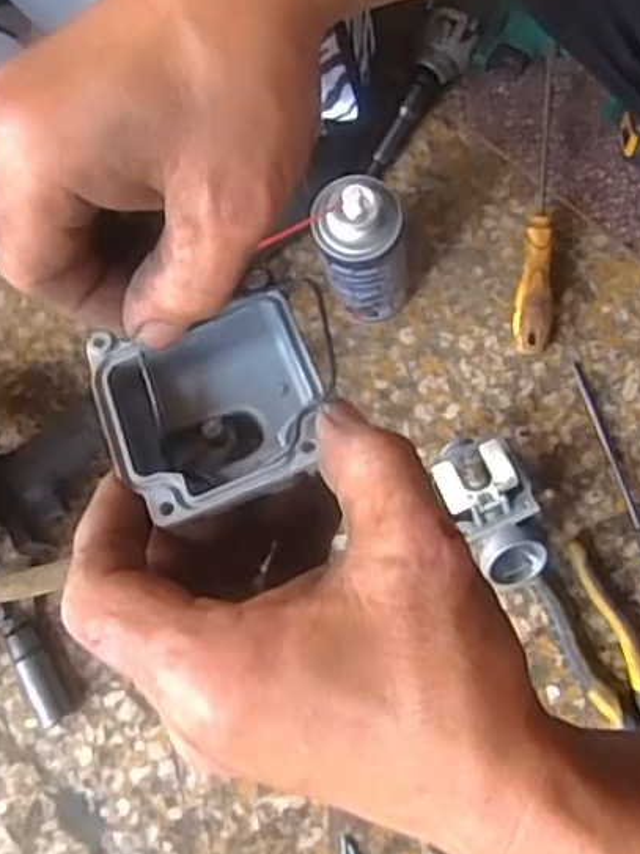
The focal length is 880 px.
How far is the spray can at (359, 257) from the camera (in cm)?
62.4
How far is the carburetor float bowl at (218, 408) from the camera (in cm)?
26.9
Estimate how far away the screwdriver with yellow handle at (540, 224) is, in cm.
70.5
